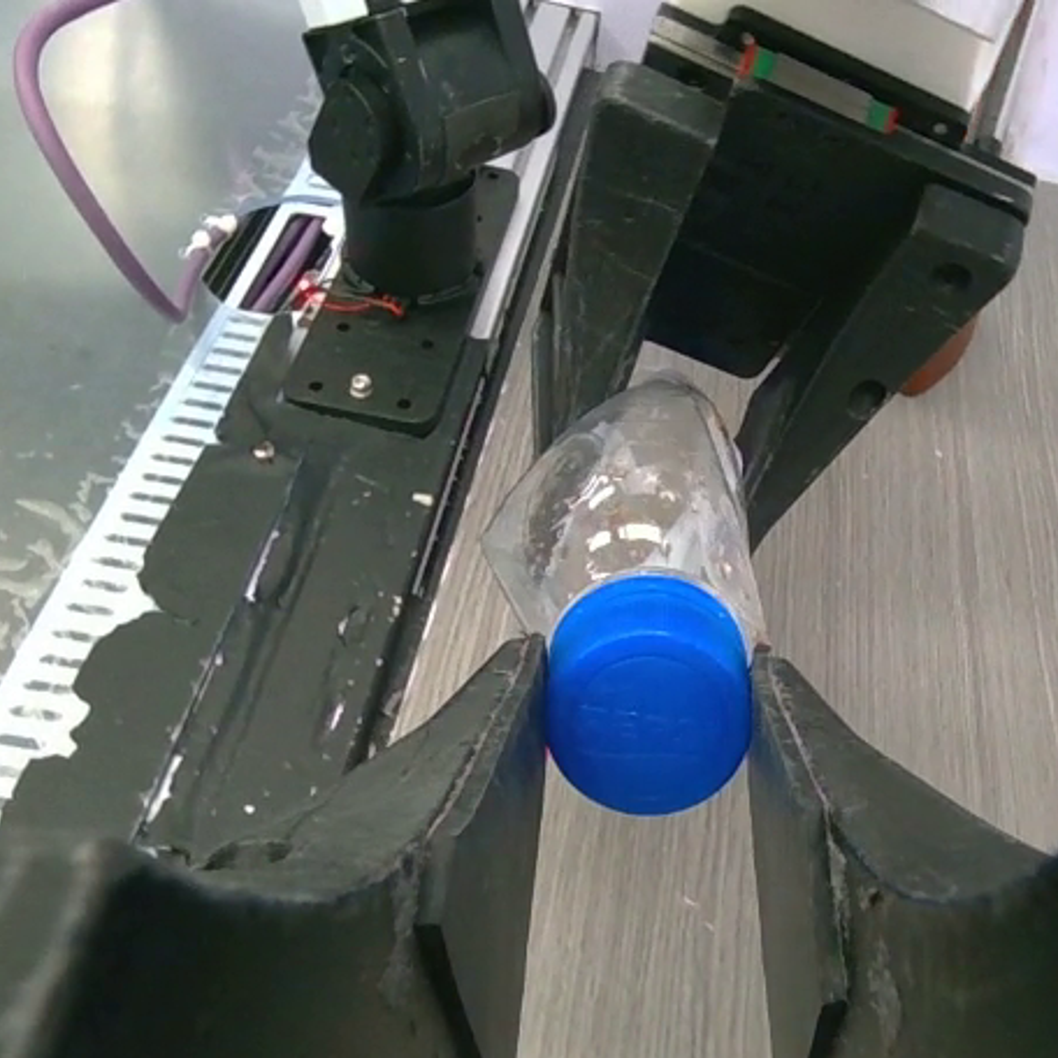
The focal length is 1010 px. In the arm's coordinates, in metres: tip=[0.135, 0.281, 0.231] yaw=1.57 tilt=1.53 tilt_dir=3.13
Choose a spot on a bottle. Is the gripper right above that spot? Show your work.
Bottle: at (616, 539)
Going straight down, the gripper lands at: (646, 673)
Gap right in the picture: about -0.005 m
Gap up in the picture: about 0.026 m
Picture right, in the arm's axes = (cos(yaw), sin(yaw)) = (cos(1.57), sin(1.57)) = (0.001, 1.000)
Picture up, in the arm's axes = (-sin(yaw), cos(yaw)) = (-1.000, 0.001)
Move = gap right * picture right + gap up * picture up = -0.005 * (0.001, 1.000) + 0.026 * (-1.000, 0.001) = (-0.026, -0.005) m
Goal = tip + move = (0.135, 0.281) + (-0.026, -0.005) = (0.109, 0.276) m
Length of the move = sqrt((-0.026)^2 + (-0.005)^2) = 0.026 m
Lined up (within 0.02 m)? 0.026 >= 0.02, so no
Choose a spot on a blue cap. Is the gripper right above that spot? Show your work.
Blue cap: at (650, 662)
Going straight down, the gripper lands at: (646, 673)
Gap right in the picture: about -0.001 m
Gap up in the picture: about -0.007 m
Picture right, in the arm's axes = (cos(yaw), sin(yaw)) = (cos(1.57), sin(1.57)) = (0.001, 1.000)
Picture up, in the arm's axes = (-sin(yaw), cos(yaw)) = (-1.000, 0.001)
Move = gap right * picture right + gap up * picture up = -0.001 * (0.001, 1.000) + (-0.007) * (-1.000, 0.001) = (0.007, -0.001) m
Goal = tip + move = (0.135, 0.281) + (0.007, -0.001) = (0.142, 0.280) m
Length of the move = sqrt(0.007^2 + (-0.001)^2) = 0.007 m
Lined up (within 0.02 m)? 0.007 < 0.02, so yes
